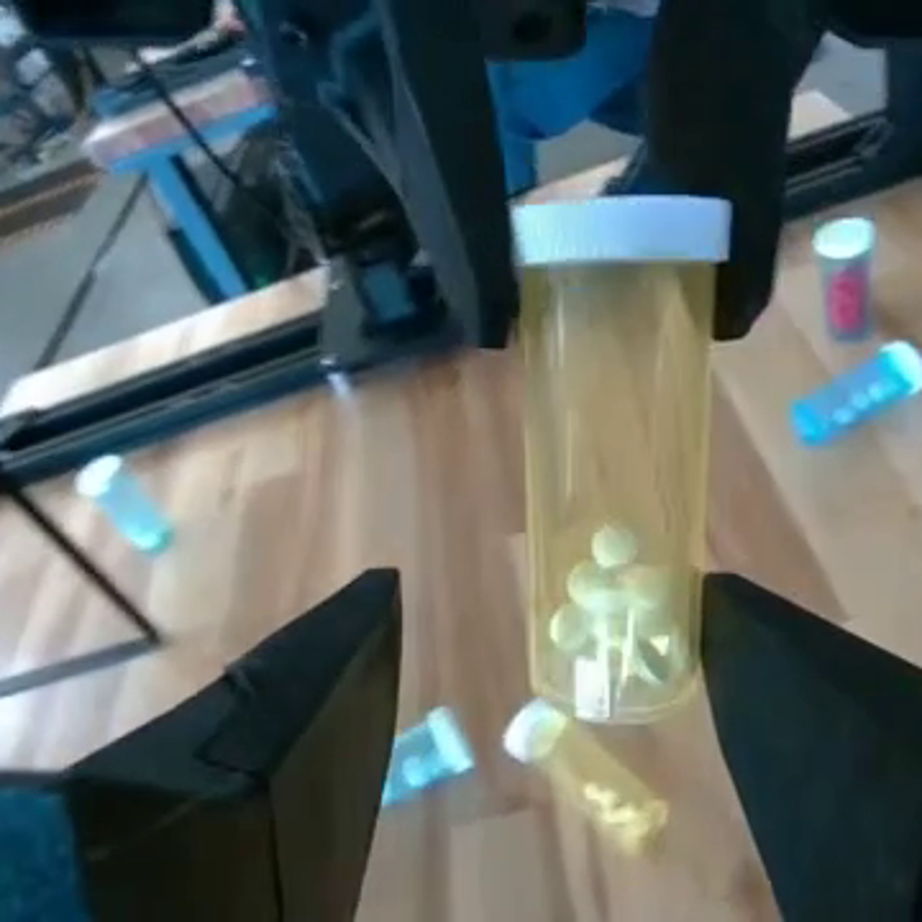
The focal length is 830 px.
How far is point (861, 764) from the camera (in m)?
0.070
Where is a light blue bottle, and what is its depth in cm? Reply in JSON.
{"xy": [874, 385], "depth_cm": 40.3}
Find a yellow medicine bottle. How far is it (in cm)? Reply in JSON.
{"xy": [623, 254], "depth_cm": 10.7}
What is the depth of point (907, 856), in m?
0.064
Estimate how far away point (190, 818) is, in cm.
4.5
